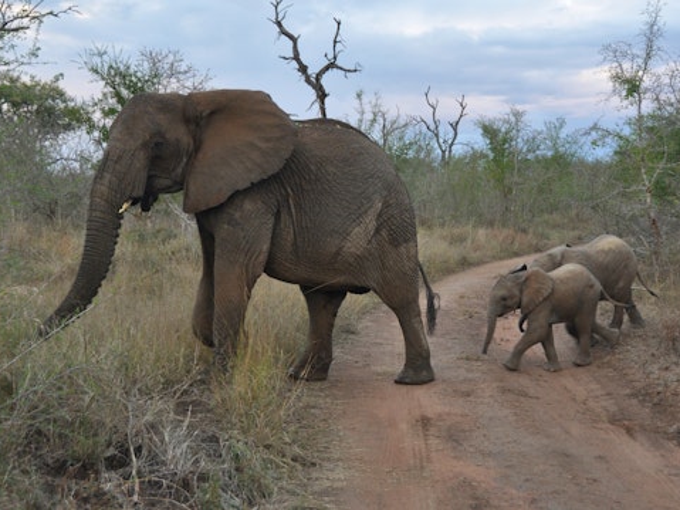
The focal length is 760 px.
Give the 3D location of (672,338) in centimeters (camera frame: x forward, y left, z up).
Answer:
(671, -299, -76)

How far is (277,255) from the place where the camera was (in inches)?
233

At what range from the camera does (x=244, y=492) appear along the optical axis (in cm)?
384

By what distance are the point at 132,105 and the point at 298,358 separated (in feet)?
8.50

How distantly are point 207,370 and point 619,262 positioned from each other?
4572 millimetres

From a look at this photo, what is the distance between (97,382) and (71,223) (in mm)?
10629

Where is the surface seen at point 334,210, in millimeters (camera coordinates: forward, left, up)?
(5941, 43, 345)

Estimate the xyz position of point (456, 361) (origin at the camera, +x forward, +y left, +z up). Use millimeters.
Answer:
(7274, -1125, -1028)

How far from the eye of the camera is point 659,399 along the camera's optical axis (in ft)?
19.0

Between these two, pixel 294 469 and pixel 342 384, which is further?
pixel 342 384

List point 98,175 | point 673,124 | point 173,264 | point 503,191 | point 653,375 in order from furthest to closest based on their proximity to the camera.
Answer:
point 503,191 > point 673,124 > point 173,264 > point 653,375 > point 98,175

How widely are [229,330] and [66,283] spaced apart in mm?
4022

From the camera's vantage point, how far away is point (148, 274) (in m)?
9.31

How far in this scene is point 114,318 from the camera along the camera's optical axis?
6.05m

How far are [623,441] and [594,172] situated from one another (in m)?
20.6

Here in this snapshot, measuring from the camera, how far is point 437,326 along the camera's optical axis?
357 inches

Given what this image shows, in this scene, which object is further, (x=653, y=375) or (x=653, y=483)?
(x=653, y=375)

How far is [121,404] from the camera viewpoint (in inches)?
162

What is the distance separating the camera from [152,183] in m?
5.53

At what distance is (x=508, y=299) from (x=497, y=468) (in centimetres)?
267

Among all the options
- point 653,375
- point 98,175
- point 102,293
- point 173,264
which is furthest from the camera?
point 173,264

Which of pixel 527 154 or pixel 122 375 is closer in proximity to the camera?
pixel 122 375

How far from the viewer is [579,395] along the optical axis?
20.0ft
